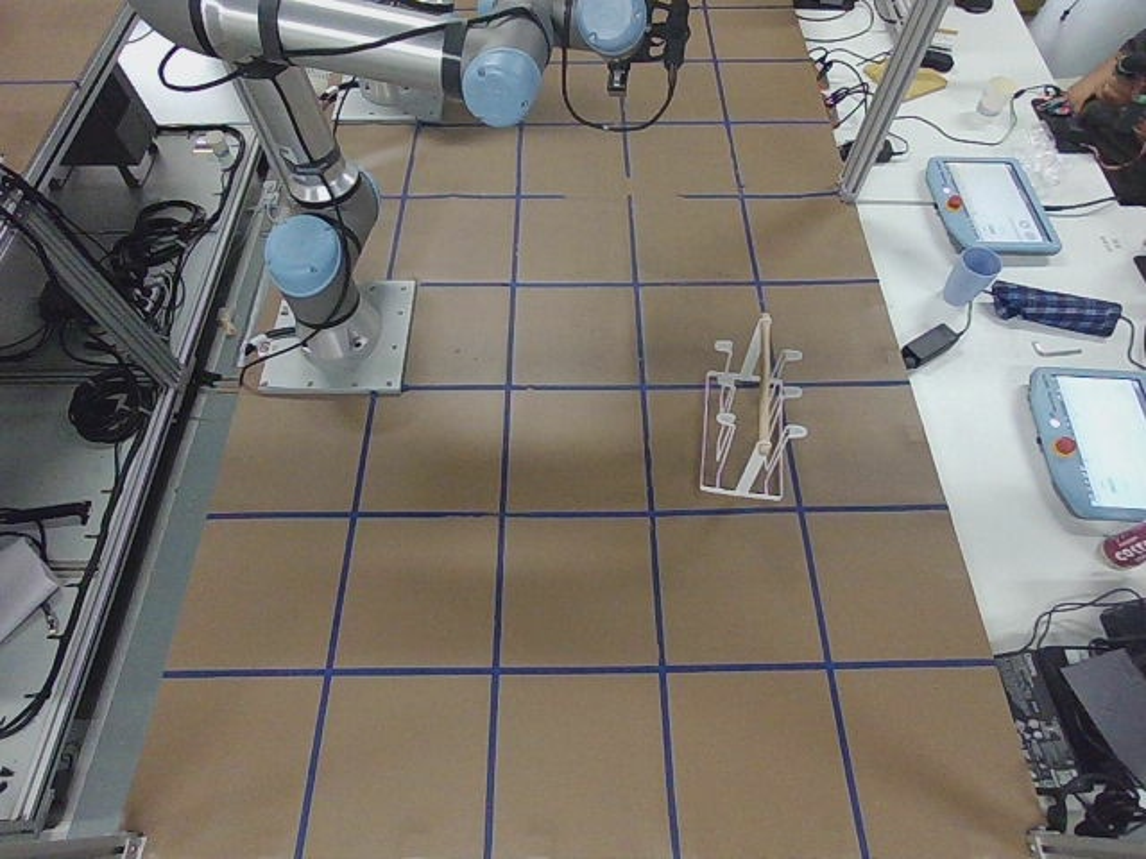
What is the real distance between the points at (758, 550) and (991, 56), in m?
1.64
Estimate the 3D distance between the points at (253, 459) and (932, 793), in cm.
112.2
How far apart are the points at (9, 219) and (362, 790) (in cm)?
137.1
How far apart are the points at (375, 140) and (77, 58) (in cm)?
82.2
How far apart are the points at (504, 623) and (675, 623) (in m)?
0.25
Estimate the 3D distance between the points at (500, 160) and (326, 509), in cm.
86.6
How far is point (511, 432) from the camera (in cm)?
113.6
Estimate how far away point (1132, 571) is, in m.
1.08
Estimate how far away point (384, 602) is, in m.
0.99
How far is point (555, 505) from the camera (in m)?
1.07
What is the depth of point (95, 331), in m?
1.99
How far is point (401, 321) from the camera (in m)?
1.24
